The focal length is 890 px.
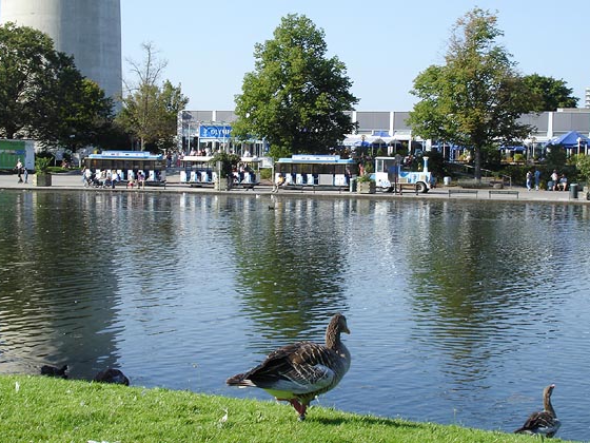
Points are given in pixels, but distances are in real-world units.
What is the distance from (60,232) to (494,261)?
16.1m

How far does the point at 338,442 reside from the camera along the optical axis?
8.49 meters

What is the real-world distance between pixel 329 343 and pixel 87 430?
287 cm

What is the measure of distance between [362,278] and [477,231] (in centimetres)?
1423

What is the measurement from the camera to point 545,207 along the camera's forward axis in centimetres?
5267

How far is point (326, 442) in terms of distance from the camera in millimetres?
8424

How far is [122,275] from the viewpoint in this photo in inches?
932

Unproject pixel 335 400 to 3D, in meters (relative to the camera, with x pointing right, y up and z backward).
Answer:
(0.59, -2.62, -12.99)

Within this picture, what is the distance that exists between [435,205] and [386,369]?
39174mm

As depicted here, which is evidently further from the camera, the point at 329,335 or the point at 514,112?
the point at 514,112

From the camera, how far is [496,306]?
20.2 meters

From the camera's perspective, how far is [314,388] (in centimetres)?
900

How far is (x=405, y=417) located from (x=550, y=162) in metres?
65.9

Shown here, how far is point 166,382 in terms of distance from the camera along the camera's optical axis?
44.5 feet

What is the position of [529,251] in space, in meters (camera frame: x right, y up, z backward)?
(8.03, -1.03, -30.40)

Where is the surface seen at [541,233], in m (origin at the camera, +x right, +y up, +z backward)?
(10.15, -0.50, -36.64)

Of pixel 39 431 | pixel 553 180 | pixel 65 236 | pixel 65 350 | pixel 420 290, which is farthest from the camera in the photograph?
pixel 553 180

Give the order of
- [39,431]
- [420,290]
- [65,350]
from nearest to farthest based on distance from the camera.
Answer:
[39,431] → [65,350] → [420,290]

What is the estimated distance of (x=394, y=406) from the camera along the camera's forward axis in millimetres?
12698

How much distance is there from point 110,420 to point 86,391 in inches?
67.6

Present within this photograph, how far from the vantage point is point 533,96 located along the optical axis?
71.1 m

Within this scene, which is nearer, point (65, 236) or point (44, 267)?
point (44, 267)
